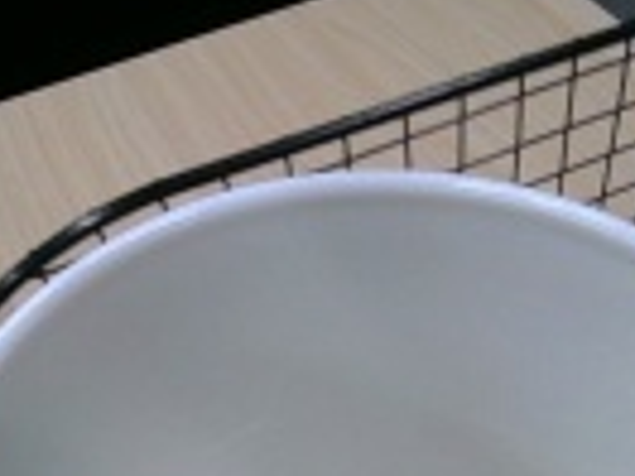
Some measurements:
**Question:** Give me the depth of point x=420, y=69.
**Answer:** 0.496 m

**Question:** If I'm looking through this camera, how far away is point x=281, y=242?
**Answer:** 0.084 m

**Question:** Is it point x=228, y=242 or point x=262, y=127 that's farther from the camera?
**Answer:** point x=262, y=127

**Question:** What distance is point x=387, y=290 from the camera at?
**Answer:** 0.088 m

